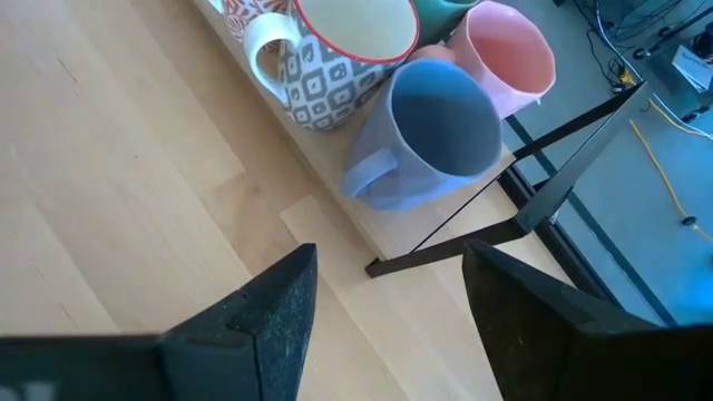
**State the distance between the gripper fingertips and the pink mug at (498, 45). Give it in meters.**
0.277 meters

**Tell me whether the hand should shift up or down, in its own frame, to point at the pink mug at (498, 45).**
up

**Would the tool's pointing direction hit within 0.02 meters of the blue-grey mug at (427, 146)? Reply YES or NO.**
NO

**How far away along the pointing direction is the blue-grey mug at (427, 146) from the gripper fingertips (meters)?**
0.192 meters

